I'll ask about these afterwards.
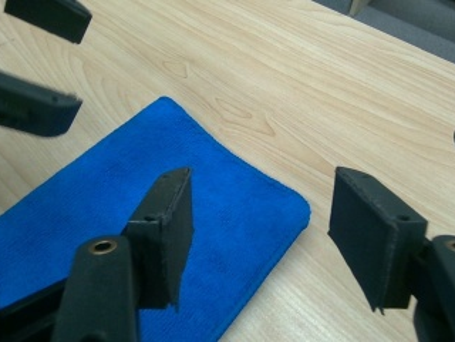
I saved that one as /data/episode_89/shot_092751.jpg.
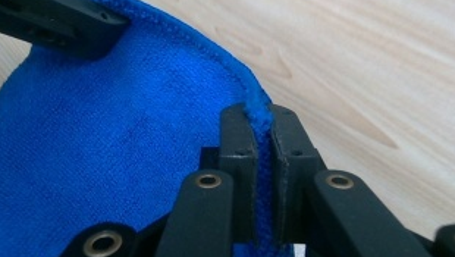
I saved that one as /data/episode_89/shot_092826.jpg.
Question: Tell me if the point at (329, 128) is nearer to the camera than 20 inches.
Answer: Yes

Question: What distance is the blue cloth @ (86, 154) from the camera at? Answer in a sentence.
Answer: From where the picture was taken, the blue cloth @ (86, 154) is about 4.9 inches away.

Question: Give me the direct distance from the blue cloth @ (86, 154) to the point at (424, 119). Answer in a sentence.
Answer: Measured in 3D, the distance from the blue cloth @ (86, 154) to the point at (424, 119) is 7.2 inches.

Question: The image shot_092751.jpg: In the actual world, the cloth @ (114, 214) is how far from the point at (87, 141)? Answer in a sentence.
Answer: Between the cloth @ (114, 214) and the point at (87, 141), the distance is 2.8 inches.

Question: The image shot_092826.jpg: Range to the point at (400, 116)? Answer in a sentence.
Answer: Seen from the camera, the point at (400, 116) lies at a depth of 7.3 inches.

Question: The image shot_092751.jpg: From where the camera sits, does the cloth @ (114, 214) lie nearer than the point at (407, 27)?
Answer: Yes

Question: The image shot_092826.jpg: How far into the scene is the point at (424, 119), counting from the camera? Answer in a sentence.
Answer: The point at (424, 119) lies at roughly 7.3 inches from the camera.

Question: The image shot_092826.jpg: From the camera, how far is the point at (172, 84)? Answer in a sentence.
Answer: The range from the camera to the point at (172, 84) is 4.6 inches.

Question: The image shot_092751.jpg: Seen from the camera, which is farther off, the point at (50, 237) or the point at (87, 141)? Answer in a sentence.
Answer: Comparing how far the point at (50, 237) and the point at (87, 141) are from the camera, the farther is the point at (87, 141).

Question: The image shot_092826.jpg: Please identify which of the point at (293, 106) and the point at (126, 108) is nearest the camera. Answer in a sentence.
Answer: Between the point at (293, 106) and the point at (126, 108), the one more in the foreground is the point at (126, 108).

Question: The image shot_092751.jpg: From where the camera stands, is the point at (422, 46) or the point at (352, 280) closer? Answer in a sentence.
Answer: Comparing how far the point at (422, 46) and the point at (352, 280) are from the camera, the nearer is the point at (352, 280).

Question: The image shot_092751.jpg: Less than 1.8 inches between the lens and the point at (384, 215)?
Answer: No

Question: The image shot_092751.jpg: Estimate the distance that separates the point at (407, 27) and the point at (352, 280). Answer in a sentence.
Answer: Going straight from the point at (407, 27) to the point at (352, 280) covers 58.0 inches.

